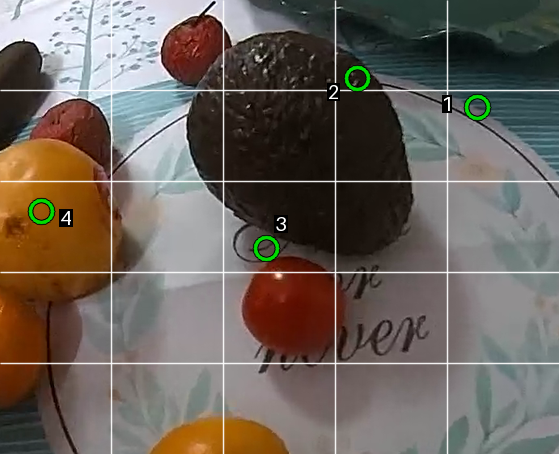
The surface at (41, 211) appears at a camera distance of 5.0 inches.
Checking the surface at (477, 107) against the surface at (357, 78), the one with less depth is the surface at (357, 78).
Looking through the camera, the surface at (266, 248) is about 6.3 inches away.
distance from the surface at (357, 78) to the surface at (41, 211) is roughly 3.6 inches
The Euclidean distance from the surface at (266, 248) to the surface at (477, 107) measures 4.4 inches.
